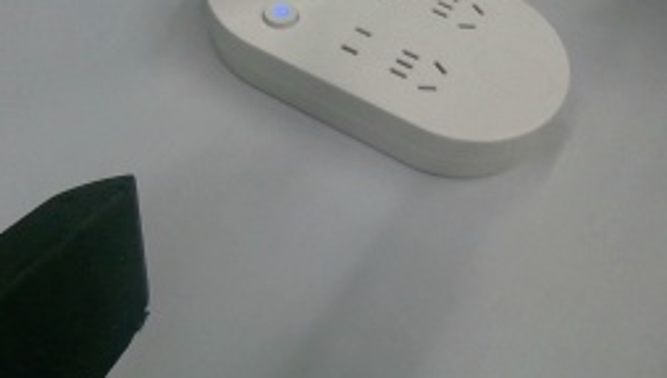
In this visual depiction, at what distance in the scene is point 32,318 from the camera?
66 millimetres

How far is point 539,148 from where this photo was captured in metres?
0.27

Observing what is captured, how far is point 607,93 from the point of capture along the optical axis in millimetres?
285

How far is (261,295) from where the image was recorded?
228 mm

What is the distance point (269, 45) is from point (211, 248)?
9.0 centimetres

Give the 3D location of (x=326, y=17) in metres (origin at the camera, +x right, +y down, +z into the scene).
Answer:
(-0.003, -0.079, 0.258)

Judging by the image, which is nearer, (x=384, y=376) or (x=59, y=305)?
(x=59, y=305)

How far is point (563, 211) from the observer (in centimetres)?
25.1

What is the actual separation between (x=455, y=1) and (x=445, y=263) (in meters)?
0.13

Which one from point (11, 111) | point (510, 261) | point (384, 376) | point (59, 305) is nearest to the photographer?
point (59, 305)

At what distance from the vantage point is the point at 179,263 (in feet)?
0.76

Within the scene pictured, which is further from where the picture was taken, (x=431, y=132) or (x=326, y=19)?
(x=326, y=19)

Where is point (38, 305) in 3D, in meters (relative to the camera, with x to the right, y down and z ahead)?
(-0.033, 0.013, 0.067)

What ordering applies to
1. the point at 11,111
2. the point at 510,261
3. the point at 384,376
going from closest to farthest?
1. the point at 384,376
2. the point at 510,261
3. the point at 11,111

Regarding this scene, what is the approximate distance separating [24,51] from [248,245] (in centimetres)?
15.1

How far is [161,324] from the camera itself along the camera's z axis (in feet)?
0.72

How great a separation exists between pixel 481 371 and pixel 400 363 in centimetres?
3.1

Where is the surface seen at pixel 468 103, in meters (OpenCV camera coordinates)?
(0.058, -0.036, 0.238)

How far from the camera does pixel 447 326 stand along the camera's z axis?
0.738ft

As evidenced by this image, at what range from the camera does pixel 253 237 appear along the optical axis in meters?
0.24

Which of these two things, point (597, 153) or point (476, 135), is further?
point (597, 153)

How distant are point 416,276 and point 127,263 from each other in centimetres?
16.6

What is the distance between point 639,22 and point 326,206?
21.4cm
